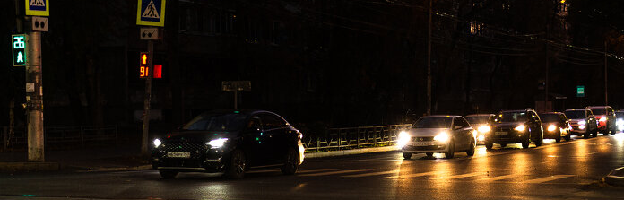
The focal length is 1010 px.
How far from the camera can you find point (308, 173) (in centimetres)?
2352

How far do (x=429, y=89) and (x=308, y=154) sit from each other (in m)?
12.5

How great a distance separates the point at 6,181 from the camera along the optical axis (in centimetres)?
2011

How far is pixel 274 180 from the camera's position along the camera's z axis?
68.7 feet

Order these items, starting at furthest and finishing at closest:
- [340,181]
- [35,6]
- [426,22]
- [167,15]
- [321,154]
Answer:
[426,22] > [167,15] > [321,154] > [35,6] > [340,181]

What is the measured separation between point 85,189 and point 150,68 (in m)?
11.3

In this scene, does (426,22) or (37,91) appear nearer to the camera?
(37,91)

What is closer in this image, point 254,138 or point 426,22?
point 254,138

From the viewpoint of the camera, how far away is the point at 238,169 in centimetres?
2131

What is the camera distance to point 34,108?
25.0 m

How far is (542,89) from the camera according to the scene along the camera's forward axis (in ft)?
255

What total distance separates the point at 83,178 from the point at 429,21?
26727 millimetres

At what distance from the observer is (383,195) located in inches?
675

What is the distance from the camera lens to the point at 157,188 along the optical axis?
61.2 feet

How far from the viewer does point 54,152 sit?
33.2 meters

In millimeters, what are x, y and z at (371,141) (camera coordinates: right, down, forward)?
(2480, 1713, 41753)

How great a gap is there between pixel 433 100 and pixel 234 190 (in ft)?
150

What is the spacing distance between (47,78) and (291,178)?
17.9 meters

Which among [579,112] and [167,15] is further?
[579,112]

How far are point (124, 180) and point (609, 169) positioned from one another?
1192 centimetres

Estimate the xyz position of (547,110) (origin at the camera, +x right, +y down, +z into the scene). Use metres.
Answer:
(16.40, 0.75, 69.51)

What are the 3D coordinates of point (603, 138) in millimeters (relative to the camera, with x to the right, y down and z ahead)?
(15462, 2046, 52727)

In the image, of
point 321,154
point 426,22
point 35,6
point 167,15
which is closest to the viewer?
point 35,6
